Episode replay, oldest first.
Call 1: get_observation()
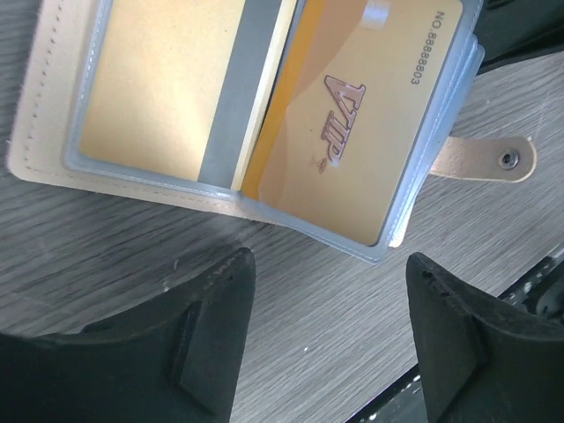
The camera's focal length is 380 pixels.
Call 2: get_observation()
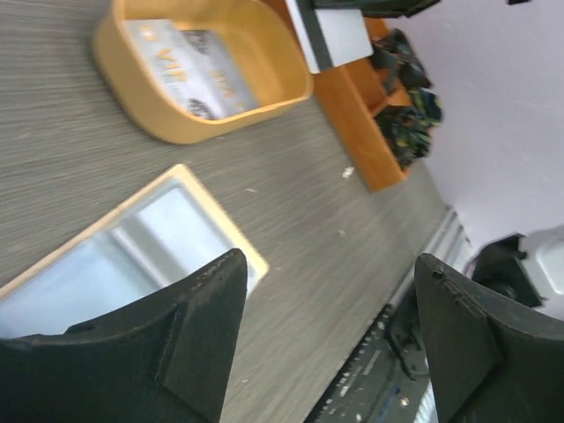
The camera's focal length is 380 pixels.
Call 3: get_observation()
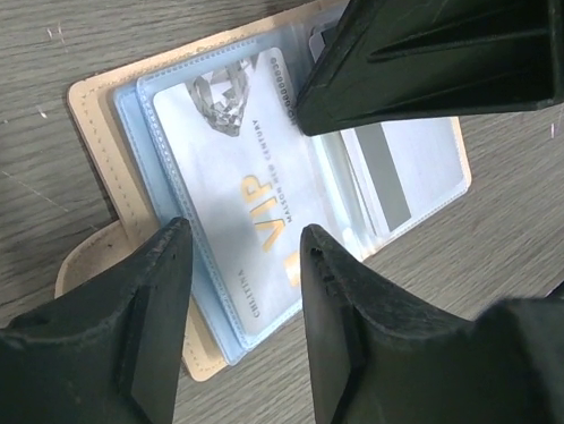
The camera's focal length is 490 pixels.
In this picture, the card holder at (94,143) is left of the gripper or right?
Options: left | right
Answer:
left
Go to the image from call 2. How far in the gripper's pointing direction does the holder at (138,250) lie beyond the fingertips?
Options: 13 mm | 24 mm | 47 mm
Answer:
47 mm
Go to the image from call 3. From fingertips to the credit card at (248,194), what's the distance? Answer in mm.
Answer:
19 mm.
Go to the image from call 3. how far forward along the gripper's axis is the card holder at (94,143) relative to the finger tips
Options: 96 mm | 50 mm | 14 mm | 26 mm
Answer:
14 mm
